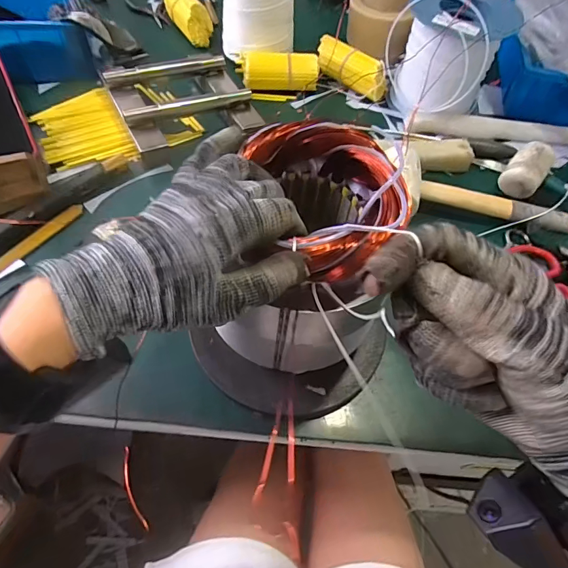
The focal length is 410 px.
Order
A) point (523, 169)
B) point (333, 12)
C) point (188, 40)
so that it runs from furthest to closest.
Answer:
point (333, 12) > point (188, 40) > point (523, 169)

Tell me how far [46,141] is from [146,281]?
1.497 feet

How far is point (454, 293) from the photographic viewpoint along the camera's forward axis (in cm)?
16.3

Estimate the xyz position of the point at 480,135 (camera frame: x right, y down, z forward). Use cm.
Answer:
(28.6, -21.6, 59.0)

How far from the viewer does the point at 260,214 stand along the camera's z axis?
22.3cm

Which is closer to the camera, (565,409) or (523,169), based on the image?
(565,409)

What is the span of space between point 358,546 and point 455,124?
1.944 feet

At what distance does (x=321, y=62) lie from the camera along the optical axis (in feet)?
2.13

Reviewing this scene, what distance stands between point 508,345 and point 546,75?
1.995 ft

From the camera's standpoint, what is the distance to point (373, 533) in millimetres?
514

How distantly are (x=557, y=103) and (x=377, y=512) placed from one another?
635mm

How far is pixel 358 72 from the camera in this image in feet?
2.09

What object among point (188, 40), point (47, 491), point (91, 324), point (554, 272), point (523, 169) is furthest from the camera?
point (47, 491)

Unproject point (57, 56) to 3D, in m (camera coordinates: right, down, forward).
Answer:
(-0.336, -0.337, 0.601)

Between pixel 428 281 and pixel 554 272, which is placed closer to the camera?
pixel 428 281

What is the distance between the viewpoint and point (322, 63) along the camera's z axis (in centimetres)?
64.9

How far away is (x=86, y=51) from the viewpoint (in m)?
0.61

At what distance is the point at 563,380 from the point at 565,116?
636mm

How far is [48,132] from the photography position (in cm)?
54.5

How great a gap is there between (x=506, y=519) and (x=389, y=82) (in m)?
0.62

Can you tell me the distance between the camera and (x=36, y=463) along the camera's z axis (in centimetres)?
91.5

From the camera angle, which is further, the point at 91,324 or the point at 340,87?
the point at 340,87

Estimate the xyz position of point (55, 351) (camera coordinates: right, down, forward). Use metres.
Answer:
(-0.107, 0.032, 0.191)
